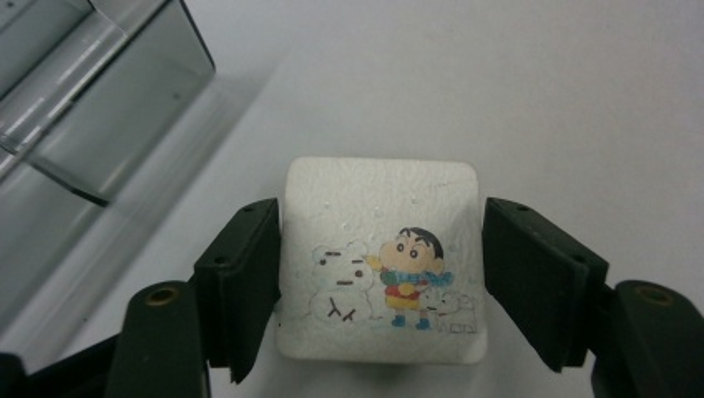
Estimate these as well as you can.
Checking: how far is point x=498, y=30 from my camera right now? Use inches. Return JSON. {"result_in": 6.1}
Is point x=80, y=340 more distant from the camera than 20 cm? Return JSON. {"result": false}
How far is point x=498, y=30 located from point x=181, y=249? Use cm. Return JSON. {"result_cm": 15.5}
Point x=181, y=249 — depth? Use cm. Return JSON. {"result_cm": 12.4}
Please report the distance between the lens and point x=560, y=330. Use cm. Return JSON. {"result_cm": 6.7}
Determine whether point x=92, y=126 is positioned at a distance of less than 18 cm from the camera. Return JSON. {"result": true}
